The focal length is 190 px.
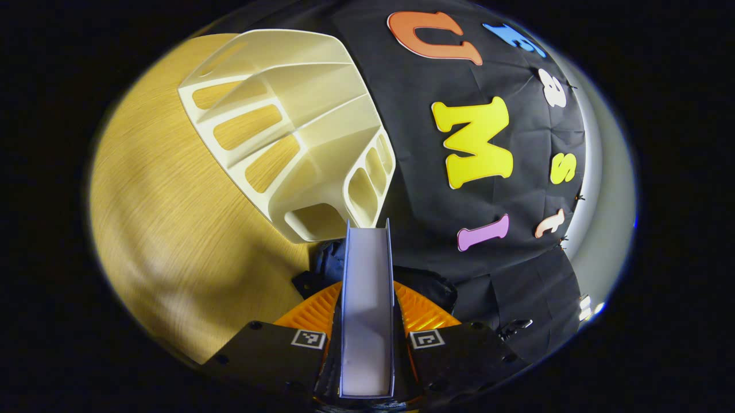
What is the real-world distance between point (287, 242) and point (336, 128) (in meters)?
0.261

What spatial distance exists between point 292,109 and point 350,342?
0.405 m

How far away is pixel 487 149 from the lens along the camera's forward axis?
499mm

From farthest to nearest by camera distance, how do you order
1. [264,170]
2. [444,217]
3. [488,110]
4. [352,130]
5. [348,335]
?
[444,217], [488,110], [352,130], [264,170], [348,335]

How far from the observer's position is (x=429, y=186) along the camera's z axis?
619 mm

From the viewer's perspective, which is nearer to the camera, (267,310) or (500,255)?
(267,310)

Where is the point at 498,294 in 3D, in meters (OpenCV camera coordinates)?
(0.749, 0.555, 0.729)

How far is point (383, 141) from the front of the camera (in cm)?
33.0

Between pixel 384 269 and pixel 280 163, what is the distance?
26.4 cm

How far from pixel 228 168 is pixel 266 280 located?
0.569 ft

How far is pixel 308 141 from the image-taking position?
351 mm

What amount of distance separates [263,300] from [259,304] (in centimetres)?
1.1

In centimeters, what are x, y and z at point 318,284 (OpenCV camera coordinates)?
(-7.3, 12.8, 24.4)

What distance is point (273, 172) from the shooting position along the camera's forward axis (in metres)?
0.262

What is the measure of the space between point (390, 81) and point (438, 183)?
421mm

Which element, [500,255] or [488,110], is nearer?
[488,110]

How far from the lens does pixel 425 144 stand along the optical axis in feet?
1.719

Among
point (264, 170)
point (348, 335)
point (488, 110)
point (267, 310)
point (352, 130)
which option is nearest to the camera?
point (348, 335)

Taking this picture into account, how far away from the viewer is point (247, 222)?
7.96 inches

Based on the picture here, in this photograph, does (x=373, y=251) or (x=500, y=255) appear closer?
(x=373, y=251)

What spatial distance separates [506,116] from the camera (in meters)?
0.406

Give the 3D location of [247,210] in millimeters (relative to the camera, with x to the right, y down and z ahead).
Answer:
(-160, 2, 208)

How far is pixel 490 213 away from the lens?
657 mm
